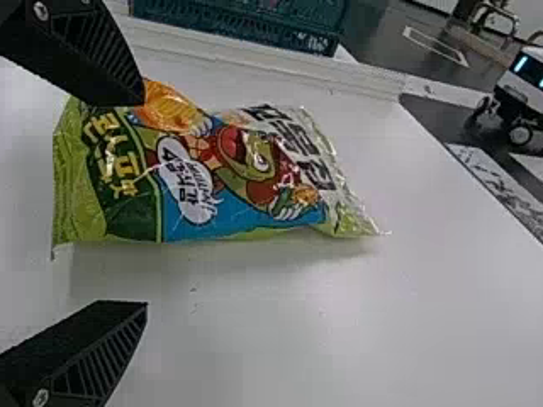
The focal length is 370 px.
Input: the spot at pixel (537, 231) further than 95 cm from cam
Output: Yep.
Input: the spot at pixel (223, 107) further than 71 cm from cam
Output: Nope.
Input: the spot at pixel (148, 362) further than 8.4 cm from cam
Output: Yep.
